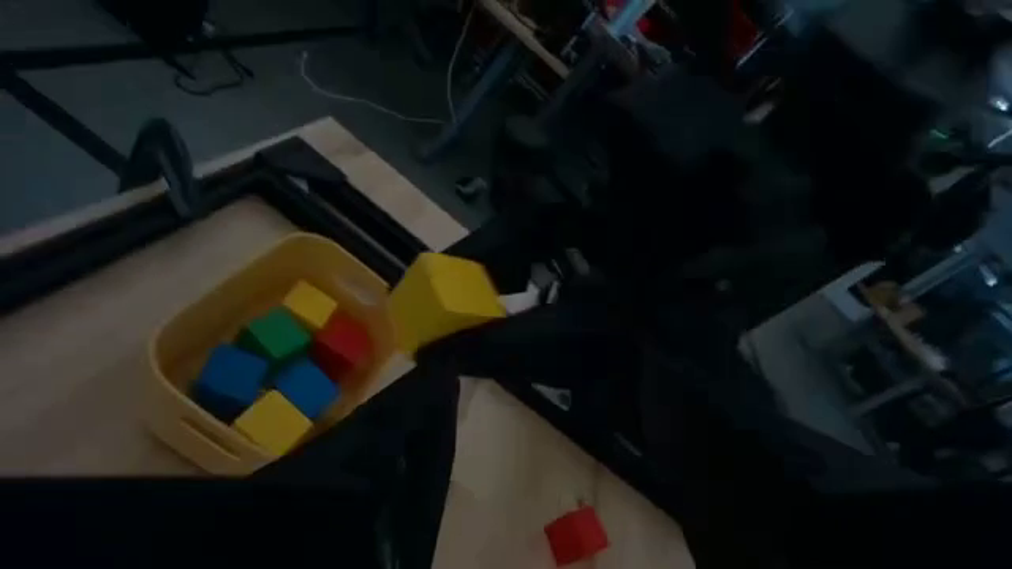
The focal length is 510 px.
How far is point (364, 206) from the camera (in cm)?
47.4
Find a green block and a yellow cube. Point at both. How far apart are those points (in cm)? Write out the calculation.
Green block: pixel (275, 337), depth ~ 30.6 cm
Yellow cube: pixel (445, 297), depth ~ 18.3 cm
Difference in the image plane ~ 12.0 cm
Depth difference = 30.6 - 18.3 = 12.3 cm
Total distance = sqrt(difference in the image plane**2 + depth difference**2) = sqrt(12.0**2 + 12.3**2) = 17.2 cm
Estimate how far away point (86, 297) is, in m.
0.284
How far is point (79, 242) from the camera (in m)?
0.287
